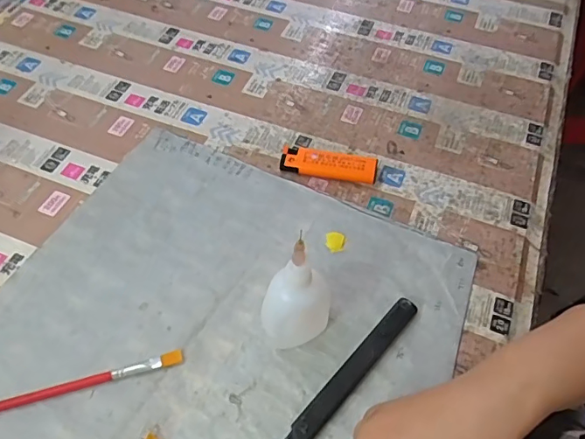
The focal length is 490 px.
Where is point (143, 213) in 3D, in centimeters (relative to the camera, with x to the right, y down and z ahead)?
(-11.9, -0.5, 39.3)

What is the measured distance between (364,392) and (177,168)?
23.7cm

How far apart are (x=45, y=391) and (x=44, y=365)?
18 mm

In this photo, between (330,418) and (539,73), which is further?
(539,73)

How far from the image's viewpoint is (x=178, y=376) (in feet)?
1.04

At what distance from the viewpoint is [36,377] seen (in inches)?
12.43

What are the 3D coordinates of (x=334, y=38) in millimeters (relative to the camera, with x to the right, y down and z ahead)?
(45, -194, 527)

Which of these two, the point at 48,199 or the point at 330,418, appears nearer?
the point at 330,418

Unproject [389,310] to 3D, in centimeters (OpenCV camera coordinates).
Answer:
(6.8, 6.4, 34.6)

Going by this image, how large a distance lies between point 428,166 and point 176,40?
0.30 m

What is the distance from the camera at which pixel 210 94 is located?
1.561 ft

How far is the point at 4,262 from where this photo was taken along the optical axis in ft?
1.21

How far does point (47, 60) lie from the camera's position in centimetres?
49.9

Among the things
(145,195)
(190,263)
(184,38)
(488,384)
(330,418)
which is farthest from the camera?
(184,38)

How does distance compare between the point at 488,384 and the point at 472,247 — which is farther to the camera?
the point at 472,247

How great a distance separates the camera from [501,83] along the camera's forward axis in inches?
19.06

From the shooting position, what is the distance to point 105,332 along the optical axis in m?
0.34

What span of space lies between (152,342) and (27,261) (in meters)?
0.12

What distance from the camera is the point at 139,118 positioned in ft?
1.50

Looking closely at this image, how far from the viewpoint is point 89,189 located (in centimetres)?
41.1

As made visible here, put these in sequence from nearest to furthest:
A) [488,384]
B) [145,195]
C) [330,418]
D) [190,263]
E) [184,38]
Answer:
[488,384] < [330,418] < [190,263] < [145,195] < [184,38]

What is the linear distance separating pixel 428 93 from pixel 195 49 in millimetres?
243

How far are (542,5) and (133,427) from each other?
0.59 m
